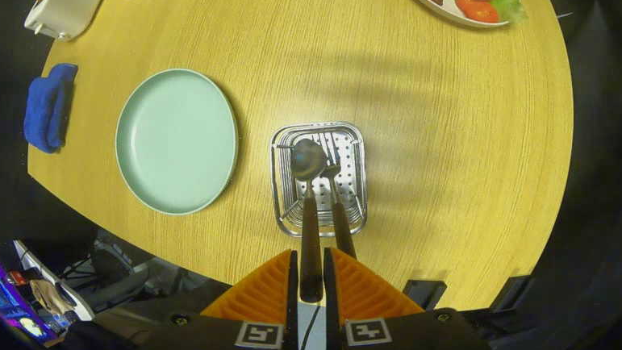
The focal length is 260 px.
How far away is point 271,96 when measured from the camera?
311 millimetres

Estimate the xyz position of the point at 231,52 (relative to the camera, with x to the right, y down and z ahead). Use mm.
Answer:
(-109, -190, 312)

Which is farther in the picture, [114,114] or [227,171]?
[114,114]

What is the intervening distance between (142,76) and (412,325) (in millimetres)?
466

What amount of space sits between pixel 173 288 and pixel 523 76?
1.724 m

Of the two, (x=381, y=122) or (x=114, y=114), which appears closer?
(x=381, y=122)

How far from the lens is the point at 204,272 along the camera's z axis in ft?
1.140

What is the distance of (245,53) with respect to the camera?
310 millimetres

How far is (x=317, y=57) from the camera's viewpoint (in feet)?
0.977

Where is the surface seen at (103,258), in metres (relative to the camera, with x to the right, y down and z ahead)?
(-1.339, 0.678, 1.255)

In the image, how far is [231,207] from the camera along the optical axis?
0.330m

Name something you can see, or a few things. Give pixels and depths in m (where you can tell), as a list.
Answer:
- counter (426, 115): 0.287 m
- pale green plate (176, 141): 0.328 m
- wire cutlery holder (319, 185)
- lit screen (6, 301)
- blue cloth (48, 107)

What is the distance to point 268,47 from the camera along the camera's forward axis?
1.000 feet

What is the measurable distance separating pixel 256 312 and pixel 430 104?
0.301 metres

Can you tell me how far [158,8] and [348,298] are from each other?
1.749 ft

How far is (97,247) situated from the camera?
1.262 metres

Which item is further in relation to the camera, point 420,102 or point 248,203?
point 248,203

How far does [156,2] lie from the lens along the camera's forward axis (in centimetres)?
31.8
